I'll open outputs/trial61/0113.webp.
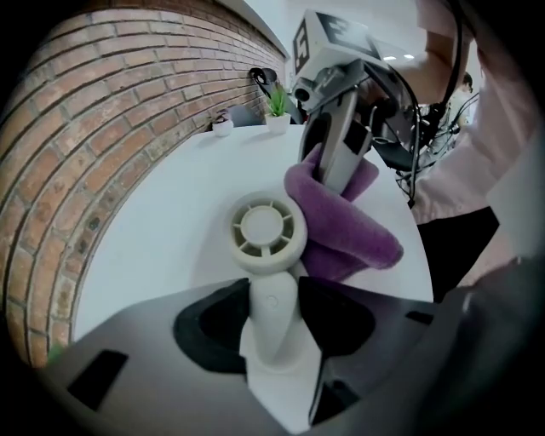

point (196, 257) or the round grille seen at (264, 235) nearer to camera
the round grille seen at (264, 235)

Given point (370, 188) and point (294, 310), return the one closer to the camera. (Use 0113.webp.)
point (294, 310)

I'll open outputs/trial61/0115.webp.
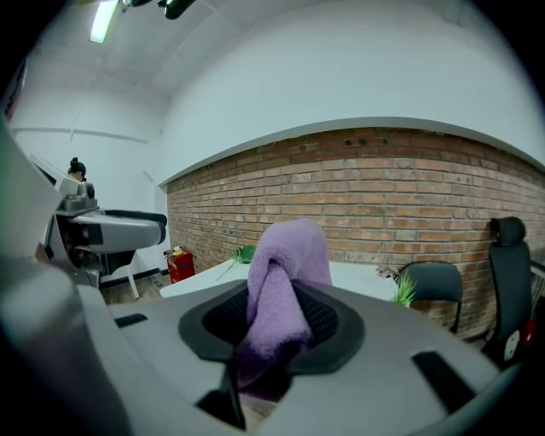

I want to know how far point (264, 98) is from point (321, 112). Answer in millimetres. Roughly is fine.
373mm

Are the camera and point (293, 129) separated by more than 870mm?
no

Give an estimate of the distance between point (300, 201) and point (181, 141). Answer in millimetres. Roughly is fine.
1444mm

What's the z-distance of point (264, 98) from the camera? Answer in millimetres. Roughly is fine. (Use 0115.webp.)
610mm

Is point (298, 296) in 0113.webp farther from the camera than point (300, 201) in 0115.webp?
no

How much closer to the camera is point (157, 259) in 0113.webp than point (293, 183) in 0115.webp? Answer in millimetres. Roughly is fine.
582mm

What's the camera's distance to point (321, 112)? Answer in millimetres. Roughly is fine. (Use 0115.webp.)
477mm

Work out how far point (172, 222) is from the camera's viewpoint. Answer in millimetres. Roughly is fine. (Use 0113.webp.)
168mm

